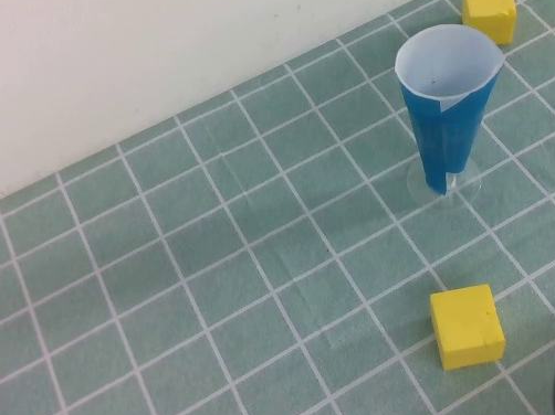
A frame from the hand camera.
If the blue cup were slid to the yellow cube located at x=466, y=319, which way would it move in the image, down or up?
Down
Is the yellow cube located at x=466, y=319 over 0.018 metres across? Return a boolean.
True
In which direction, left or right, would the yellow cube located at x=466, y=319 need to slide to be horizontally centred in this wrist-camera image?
Left
